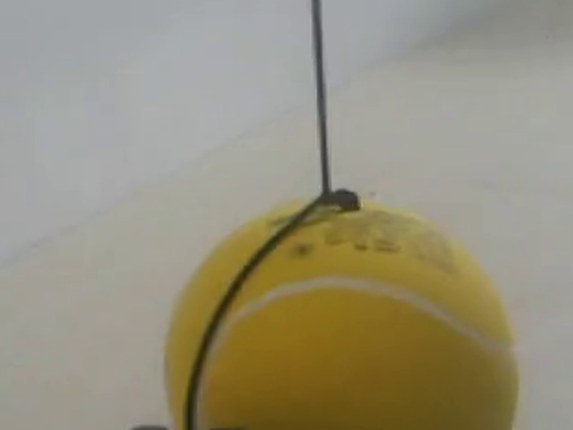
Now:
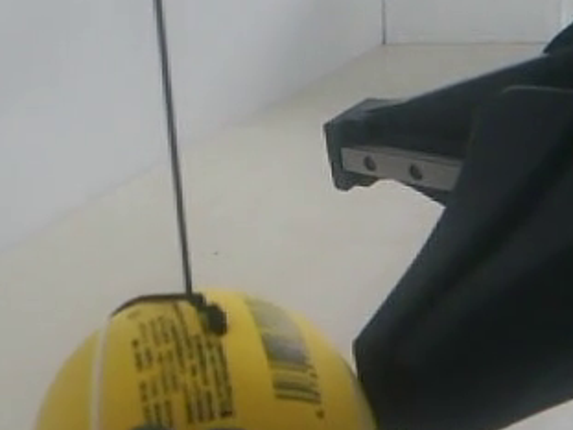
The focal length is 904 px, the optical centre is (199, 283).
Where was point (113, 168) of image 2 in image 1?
[268, 102]
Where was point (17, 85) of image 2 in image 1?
[180, 16]
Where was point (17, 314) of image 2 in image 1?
[171, 244]
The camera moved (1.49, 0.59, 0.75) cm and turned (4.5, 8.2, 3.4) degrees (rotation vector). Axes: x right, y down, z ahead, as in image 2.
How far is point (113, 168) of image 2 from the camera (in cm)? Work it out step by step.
In image 1: (268, 102)
Lens distortion: small
Corrected for the turn = (268, 102) rotated by (-4.5, -8.2, -3.4) degrees = (130, 175)
Shift in x = 130 - 113 = 17 px
Pixels from centre = 130 - 199 = -69 px
Depth = (focal length * move right - pixels from centre * move ahead) / shift = (904 * 1.49 - (-69) * 0.75) / 17 = (1346.96 - (-51.75)) / 17 = 1398.71 / 17 = 82.3 cm
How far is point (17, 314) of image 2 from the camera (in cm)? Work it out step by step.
In image 1: (171, 244)
Lens distortion: small
Corrected for the turn = (171, 244) rotated by (-4.5, -8.2, -3.4) degrees = (40, 321)
Shift in x = 40 - 17 = 23 px
Pixels from centre = 40 - 199 = -159 px
Depth = (focal length * move right - pixels from centre * move ahead) / shift = (904 * 1.49 - (-159) * 0.75) / 23 = (1346.96 - (-119.25)) / 23 = 1466.21 / 23 = 63.7 cm
